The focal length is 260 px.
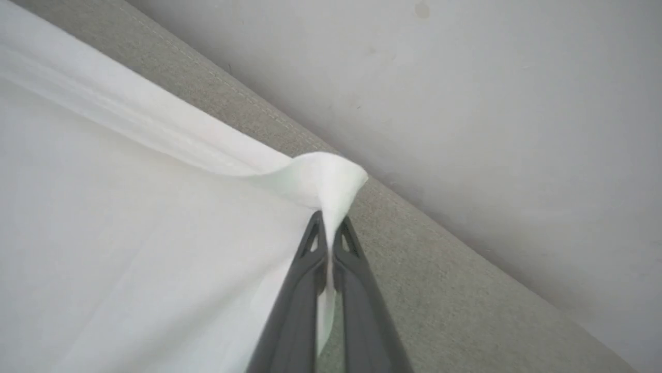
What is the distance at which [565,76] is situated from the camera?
13.1 centimetres

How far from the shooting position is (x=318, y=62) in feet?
0.705

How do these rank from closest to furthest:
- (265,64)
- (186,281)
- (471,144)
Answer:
1. (186,281)
2. (471,144)
3. (265,64)

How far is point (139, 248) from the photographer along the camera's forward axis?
172mm

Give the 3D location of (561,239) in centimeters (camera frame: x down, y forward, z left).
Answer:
(5.4, 24.1, -22.9)

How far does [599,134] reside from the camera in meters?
0.145

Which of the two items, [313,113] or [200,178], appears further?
[313,113]

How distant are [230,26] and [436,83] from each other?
18.9 centimetres

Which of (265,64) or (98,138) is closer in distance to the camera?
(98,138)

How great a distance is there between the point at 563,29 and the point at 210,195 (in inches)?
8.69

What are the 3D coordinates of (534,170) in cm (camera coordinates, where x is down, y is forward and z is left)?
(-1.1, 19.2, -15.9)

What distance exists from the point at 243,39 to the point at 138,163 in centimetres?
14.4

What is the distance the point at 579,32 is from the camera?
0.113 metres

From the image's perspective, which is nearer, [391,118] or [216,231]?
[216,231]

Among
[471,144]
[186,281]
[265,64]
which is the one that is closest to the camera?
[186,281]

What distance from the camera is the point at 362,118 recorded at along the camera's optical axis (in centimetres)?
24.5

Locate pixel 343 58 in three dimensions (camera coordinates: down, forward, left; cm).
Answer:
(-9.8, 19.7, -1.2)

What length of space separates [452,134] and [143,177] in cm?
23.8

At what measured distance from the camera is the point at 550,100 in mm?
145

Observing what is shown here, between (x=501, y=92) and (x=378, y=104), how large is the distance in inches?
3.58

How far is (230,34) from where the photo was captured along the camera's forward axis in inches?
9.45

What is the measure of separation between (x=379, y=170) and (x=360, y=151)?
3.4 centimetres

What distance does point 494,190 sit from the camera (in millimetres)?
234
